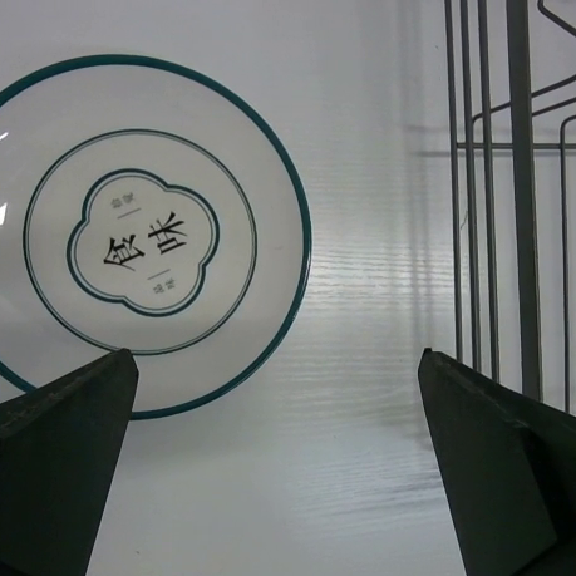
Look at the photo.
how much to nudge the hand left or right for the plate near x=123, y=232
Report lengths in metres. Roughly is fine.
I'd say 0.08 metres to the left.
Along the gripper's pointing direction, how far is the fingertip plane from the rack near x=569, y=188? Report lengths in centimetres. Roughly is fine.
Around 17 centimetres forward.
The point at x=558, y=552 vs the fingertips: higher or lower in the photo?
The point at x=558, y=552 is lower in the photo.
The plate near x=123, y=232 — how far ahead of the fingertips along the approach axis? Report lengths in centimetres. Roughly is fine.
11 centimetres along the approach axis.
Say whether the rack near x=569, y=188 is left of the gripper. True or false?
False.
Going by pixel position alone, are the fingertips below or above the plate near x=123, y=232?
In the frame, the fingertips are below the plate near x=123, y=232.
